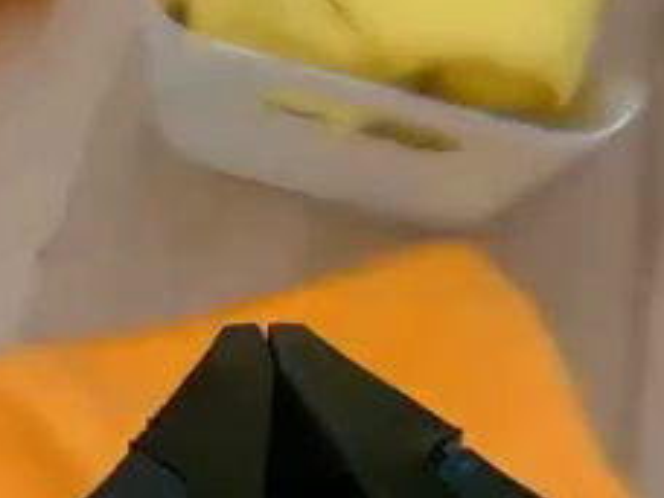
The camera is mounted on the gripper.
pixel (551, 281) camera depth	32.6 cm
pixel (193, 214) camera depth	30.5 cm
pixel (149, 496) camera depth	6.6 cm
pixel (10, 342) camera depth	27.3 cm
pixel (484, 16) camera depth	25.7 cm
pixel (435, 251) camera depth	29.9 cm
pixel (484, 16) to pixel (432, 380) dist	10.1 cm
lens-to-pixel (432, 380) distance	27.8 cm
